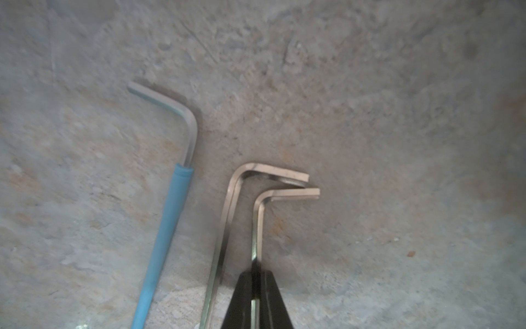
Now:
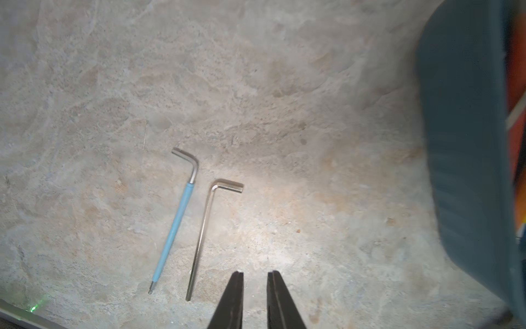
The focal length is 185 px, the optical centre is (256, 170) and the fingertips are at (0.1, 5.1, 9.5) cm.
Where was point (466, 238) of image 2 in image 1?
out of view
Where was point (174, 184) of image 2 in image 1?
[146, 171]
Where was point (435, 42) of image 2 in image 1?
out of view
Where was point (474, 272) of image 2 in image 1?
out of view
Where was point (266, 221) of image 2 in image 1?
[350, 238]
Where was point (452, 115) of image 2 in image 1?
out of view
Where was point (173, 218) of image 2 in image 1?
[153, 241]
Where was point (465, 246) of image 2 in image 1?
out of view
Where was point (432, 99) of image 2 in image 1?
out of view
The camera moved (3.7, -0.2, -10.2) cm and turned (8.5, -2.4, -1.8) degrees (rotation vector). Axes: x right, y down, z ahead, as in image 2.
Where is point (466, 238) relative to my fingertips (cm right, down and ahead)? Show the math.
Same point in image 1: out of view, so can't triangulate
Depth by eye ≈ 13.7 cm
Right of the camera ≈ 15.7 cm
Down from the camera ≈ 4.7 cm
Offset = (right, down, depth) − fingertips = (15.7, 4.7, 13.7) − (0.1, 5.1, 9.5) = (15.6, -0.4, 4.2) cm
Between the fingers? no
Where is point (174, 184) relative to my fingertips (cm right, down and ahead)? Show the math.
Same point in image 1: (146, 171)
Lens distortion: small
Corrected for the turn = (146, 171) rotated by (-8.5, 2.4, 1.8) degrees = (155, 195)
Disparity in x = 155 − 174 = -19 px
Pixels from centre = 155 − 256 = -101 px
Depth = (focal length × move right − pixels from centre × move ahead) / disparity = (185 × 3.7 − (-101) × (-10.2)) / (-19) = (684.5 − 1030.2) / (-19) = -345.7 / (-19) = 18.2 cm
Right of the camera = (x − centre x) × depth / focal length = (174 − 256) × 18.2 / 185 = -8.1 cm
Down from the camera = (y − centre y) × depth / focal length = (184 − 170) × 18.2 / 185 = 1.4 cm
Offset = (right, down, depth) − fingertips = (-8.1, 1.4, 18.2) − (0.1, 5.1, 9.5) = (-8.2, -3.7, 8.7) cm
Between the fingers? no
